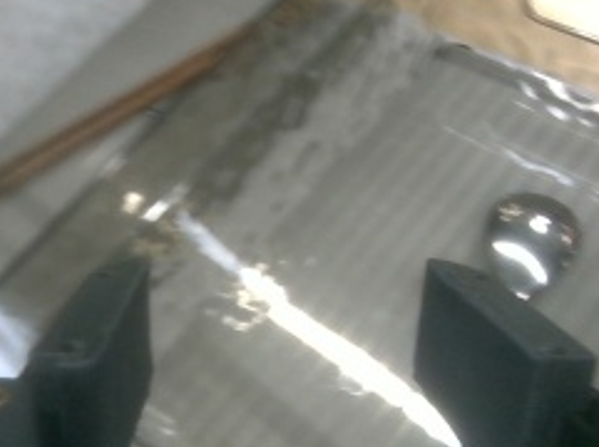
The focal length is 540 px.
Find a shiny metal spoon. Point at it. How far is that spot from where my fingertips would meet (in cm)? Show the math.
Where the fingertips would meet: pixel (278, 292), depth: about 11.2 cm
Shiny metal spoon: pixel (530, 237), depth: about 23.5 cm
Forward = object depth - fingertip depth = 23.5 - 11.2 = 12.3 cm
Right of the fingertips: about 12.0 cm
Down from the fingertips: about -1.7 cm
Distance = sqrt(forward^2 + right^2 + down^2) = sqrt(12.3^2 + 12.0^2 + (-1.7)^2) = 17.3 cm
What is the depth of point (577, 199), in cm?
24.0
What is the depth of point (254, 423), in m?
0.224
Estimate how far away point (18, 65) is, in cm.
32.0
